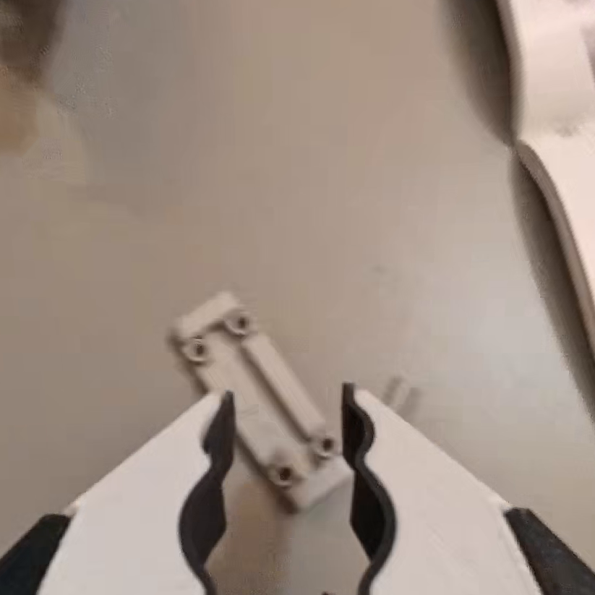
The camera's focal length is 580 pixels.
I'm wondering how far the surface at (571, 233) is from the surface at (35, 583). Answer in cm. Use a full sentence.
The direct distance between the surface at (35, 583) and the surface at (571, 233) works out to 18.7 cm.
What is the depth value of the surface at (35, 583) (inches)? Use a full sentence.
In camera coordinates, the surface at (35, 583) has a depth of 2.9 in.
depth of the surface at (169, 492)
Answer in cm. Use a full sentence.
The distance between the lens and the surface at (169, 492) is 9.2 cm.
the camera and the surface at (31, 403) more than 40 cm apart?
No
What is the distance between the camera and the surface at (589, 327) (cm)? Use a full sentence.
The surface at (589, 327) appears at a camera distance of 19.5 cm.
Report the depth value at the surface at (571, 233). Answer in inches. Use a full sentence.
In camera coordinates, the surface at (571, 233) has a depth of 7.9 in.
